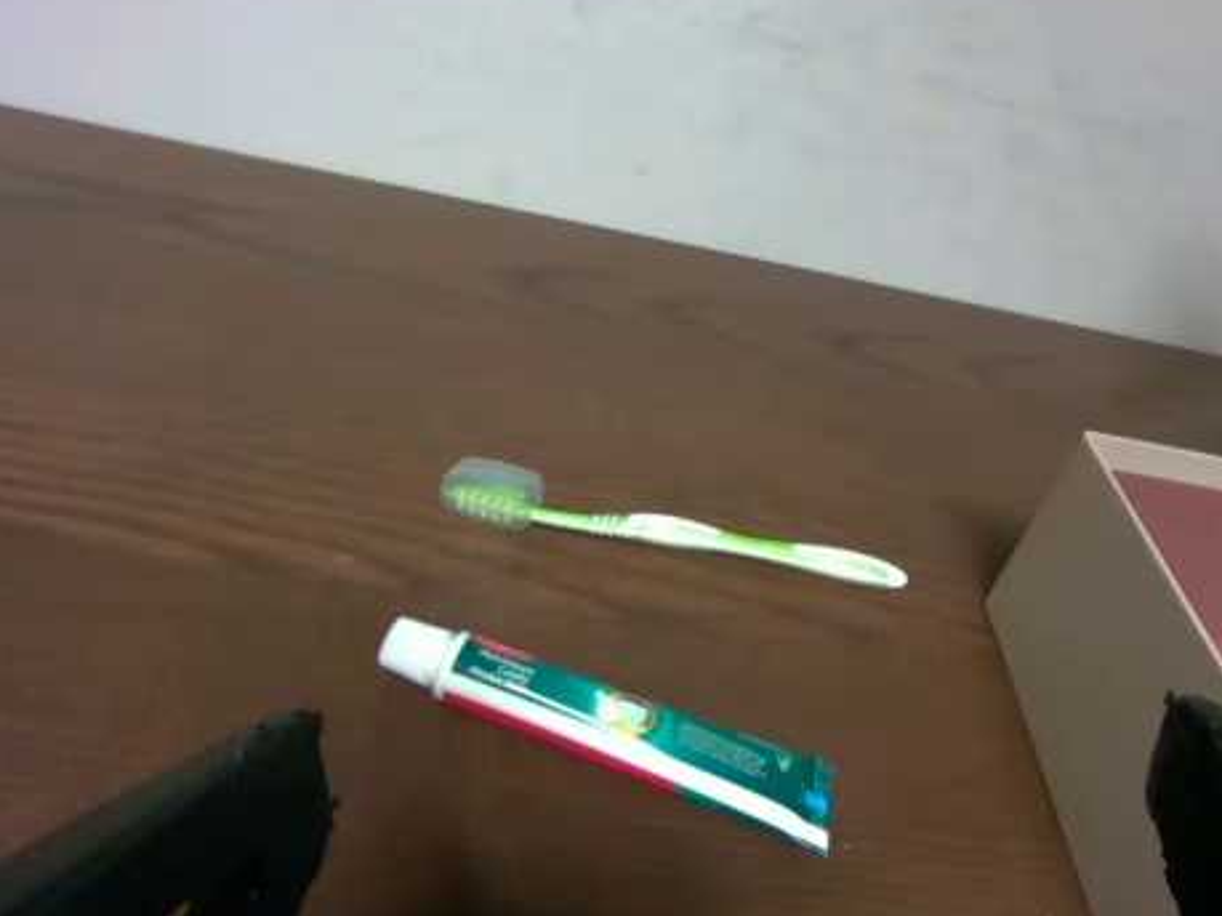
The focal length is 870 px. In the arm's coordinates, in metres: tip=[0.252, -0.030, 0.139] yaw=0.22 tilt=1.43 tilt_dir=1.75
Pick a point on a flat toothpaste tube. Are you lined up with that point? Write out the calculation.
Flat toothpaste tube: at (613, 730)
Going straight down, the gripper lands: below the picture
Offset right in the picture ≈ 0.004 m
Offset up in the picture ≈ 0.104 m
Picture right, in the arm's axes = (cos(yaw), sin(yaw)) = (cos(0.22), sin(0.22)) = (0.976, 0.218)
Picture up, in the arm's axes = (-sin(yaw), cos(yaw)) = (-0.218, 0.976)
Move = offset right × picture right + offset up × picture up = 0.004 × (0.976, 0.218) + 0.104 × (-0.218, 0.976) = (-0.019, 0.102) m
New position = tip + move = (0.252, -0.030) + (-0.019, 0.102) = (0.233, 0.072) m
Distance to move = √((-0.019)² + 0.102²) = 0.104 m
Lined up (within 0.02 m)? 0.104 ≥ 0.02, so no
